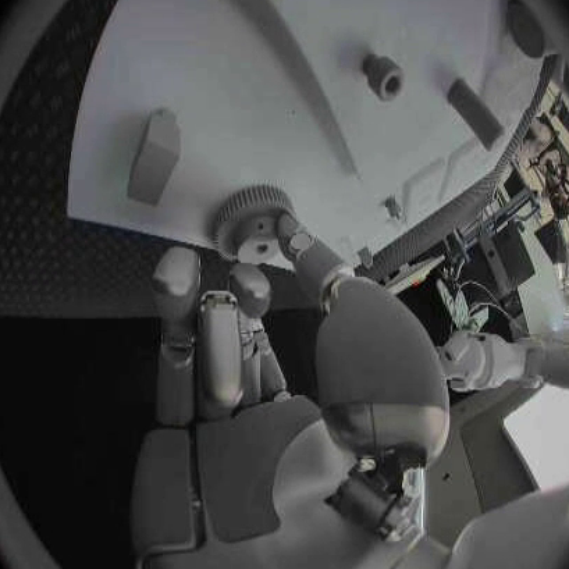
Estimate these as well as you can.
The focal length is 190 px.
The image puts point (253, 98) at a depth of 6.5 centimetres.
The image puts point (416, 227) at a depth of 30.4 centimetres.
The image puts point (381, 227) at a depth of 23.8 centimetres.
The image puts point (138, 220) at a depth of 8.8 centimetres.
The image puts point (354, 248) at a depth of 26.2 centimetres.
